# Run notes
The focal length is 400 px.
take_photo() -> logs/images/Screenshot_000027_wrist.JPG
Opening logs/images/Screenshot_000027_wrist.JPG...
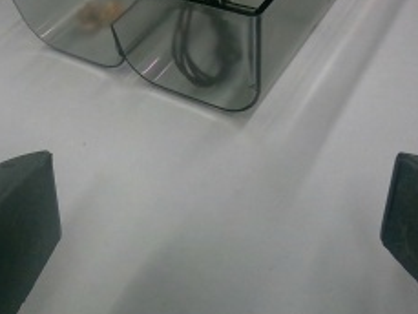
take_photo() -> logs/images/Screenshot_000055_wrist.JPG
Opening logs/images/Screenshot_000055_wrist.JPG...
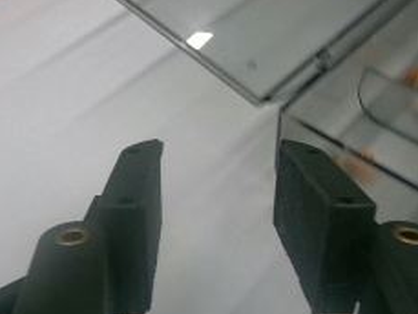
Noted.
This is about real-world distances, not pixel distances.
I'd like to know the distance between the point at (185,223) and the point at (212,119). Measured point to point, the point at (185,223) and the point at (212,119) are 6.0 centimetres apart.
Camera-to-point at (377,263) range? The camera depth at the point at (377,263) is 7.4 centimetres.
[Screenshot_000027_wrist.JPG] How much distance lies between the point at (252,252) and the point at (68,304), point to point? The Euclidean distance from the point at (252,252) to the point at (68,304) measures 5.6 centimetres.
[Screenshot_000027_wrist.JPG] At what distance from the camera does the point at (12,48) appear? From where the picture was taken, the point at (12,48) is about 19.4 centimetres away.
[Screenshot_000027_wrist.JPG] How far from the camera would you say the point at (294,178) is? The camera is separated from the point at (294,178) by 13.0 centimetres.
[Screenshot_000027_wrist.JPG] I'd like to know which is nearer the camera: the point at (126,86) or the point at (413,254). Comparing the point at (126,86) and the point at (413,254), the smaller distance from the camera belongs to the point at (413,254).
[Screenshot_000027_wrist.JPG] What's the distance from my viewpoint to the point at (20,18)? The camera sees the point at (20,18) at a depth of 21.0 centimetres.
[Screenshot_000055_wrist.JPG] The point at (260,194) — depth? The range from the camera to the point at (260,194) is 16.9 centimetres.
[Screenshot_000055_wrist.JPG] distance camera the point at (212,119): The z-distance from the camera to the point at (212,119) is 19.9 centimetres.
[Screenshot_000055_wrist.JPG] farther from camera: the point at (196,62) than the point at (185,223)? Yes.
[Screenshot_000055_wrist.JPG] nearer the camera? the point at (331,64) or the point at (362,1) Of the point at (331,64) and the point at (362,1), the shallower in depth is the point at (331,64).
